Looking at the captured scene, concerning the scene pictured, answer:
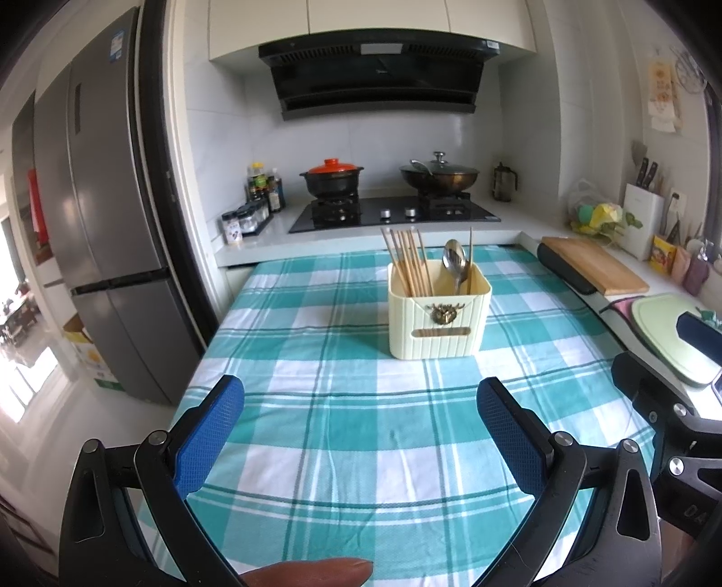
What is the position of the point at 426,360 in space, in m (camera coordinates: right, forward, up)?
(0.115, 0.461, -0.105)

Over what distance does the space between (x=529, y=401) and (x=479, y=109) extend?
1.370 m

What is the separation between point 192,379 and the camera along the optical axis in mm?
446

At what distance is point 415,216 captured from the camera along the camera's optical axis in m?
0.974

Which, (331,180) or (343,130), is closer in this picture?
(331,180)

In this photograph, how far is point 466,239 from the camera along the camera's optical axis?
32.79 inches

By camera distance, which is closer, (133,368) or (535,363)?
(535,363)

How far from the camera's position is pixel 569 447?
0.055 metres

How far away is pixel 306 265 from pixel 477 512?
73.9 cm

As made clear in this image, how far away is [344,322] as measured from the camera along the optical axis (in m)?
0.573

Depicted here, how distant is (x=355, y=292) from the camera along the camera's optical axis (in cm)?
66.9

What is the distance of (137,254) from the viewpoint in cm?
76.2

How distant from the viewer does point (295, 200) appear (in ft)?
4.330

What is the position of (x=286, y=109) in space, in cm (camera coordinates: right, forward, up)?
(-32.0, 100.0, 84.0)

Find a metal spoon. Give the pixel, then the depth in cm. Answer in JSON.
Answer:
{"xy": [455, 264], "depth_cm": 48.2}

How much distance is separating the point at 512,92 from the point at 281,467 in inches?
61.73

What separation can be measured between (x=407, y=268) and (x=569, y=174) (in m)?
0.888

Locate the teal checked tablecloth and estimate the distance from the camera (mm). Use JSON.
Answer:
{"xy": [342, 433], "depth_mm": 353}

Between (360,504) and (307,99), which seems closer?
(360,504)

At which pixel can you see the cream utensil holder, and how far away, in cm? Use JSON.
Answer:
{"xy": [440, 311], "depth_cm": 40.3}
